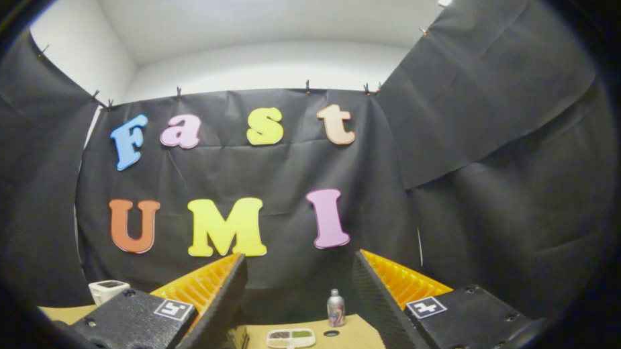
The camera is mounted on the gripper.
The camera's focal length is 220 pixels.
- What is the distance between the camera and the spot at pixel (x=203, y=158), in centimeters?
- 99.3 centimeters.
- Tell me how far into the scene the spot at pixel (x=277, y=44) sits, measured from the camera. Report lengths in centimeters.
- 220.1 centimeters.
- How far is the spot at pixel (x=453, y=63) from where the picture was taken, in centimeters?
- 65.0 centimeters.
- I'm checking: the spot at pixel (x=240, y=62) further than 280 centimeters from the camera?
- No.
